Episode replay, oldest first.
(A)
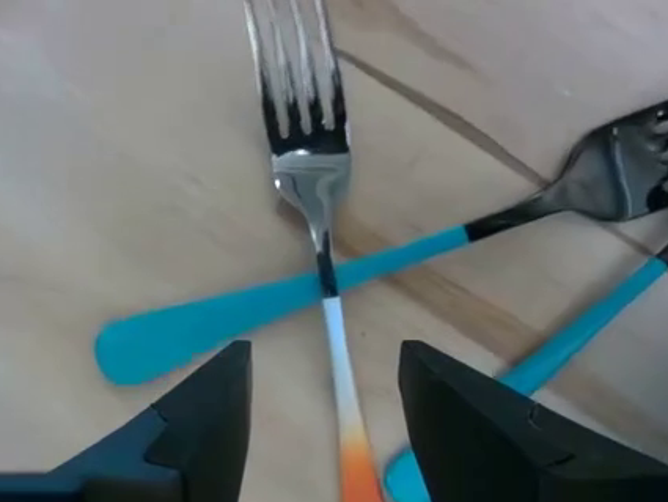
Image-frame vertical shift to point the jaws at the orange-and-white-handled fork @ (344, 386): down
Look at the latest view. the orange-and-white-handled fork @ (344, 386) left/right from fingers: 0.005 meters to the right
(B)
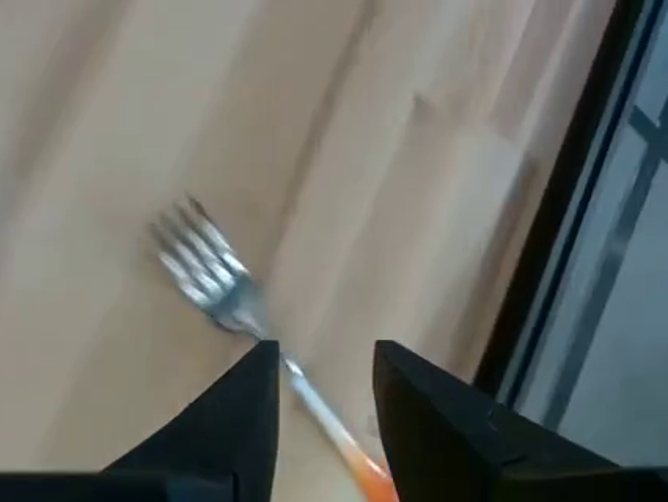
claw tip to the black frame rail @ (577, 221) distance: 0.248 meters
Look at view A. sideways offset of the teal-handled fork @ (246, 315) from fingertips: 0.023 meters to the left
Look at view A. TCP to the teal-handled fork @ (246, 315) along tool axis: 0.041 meters
